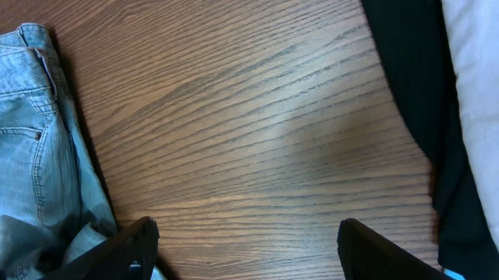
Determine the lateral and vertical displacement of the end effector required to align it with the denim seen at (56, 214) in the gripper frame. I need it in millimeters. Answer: left: 223, down: 130
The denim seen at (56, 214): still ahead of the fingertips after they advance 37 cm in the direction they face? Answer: no
